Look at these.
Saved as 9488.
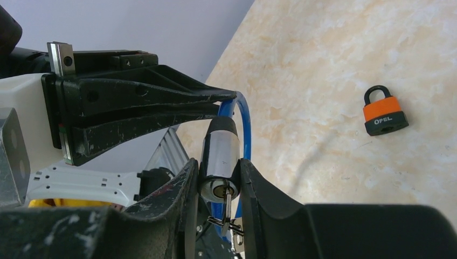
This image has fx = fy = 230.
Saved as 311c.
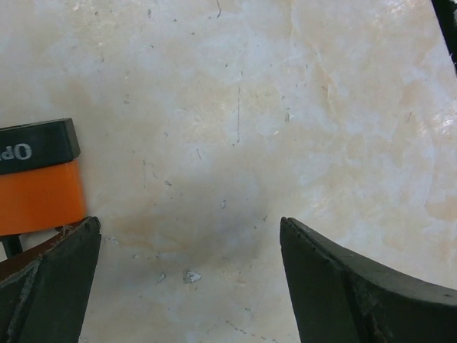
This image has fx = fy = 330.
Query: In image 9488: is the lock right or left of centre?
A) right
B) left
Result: A
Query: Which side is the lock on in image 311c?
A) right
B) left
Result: B
